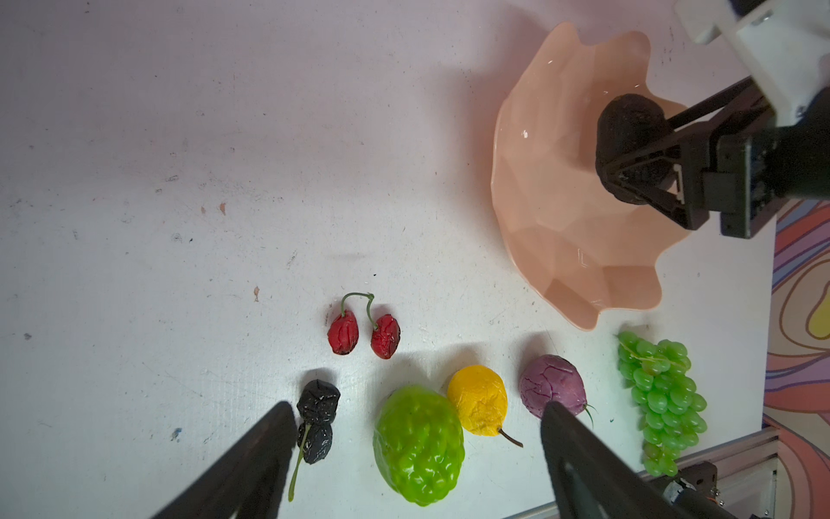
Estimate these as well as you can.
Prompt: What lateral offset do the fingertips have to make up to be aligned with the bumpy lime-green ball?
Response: right: 4 millimeters

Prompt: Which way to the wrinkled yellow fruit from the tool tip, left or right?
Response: right

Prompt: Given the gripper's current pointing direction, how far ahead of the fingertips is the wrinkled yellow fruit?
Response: ~112 millimeters

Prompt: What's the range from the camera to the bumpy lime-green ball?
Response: ~213 millimeters

